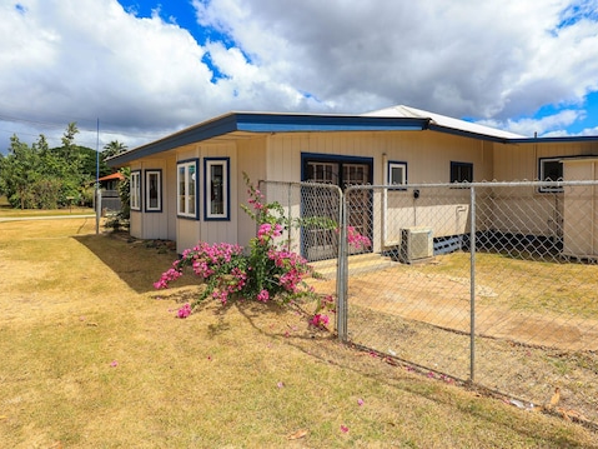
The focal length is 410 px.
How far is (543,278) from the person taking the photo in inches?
287

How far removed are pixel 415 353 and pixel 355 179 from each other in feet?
16.9

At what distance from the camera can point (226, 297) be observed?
18.3 ft

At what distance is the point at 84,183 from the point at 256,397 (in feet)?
129

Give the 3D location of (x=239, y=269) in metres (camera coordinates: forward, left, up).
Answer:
(5.75, 0.82, -0.62)

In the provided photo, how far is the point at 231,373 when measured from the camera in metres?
3.75

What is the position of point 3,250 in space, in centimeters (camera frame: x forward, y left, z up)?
(1102, 745, -66)

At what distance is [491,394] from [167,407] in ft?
8.18

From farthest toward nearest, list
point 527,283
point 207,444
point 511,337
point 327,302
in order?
point 527,283
point 327,302
point 511,337
point 207,444

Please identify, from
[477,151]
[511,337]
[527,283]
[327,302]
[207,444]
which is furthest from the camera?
[477,151]

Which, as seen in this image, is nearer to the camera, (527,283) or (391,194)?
(527,283)

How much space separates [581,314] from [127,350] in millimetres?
5367

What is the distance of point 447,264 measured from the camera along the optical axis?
873 cm

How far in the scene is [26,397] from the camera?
3.45m

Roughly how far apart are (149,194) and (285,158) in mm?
7173

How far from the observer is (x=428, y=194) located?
394 inches

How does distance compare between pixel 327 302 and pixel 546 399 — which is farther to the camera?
pixel 327 302

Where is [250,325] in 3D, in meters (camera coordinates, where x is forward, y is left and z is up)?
(4.96, 0.57, -1.20)

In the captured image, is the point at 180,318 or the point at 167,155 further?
the point at 167,155

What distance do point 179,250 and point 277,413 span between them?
747 centimetres

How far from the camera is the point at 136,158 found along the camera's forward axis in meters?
12.1

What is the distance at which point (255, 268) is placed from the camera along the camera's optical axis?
5752 mm

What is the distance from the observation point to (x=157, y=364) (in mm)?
3990
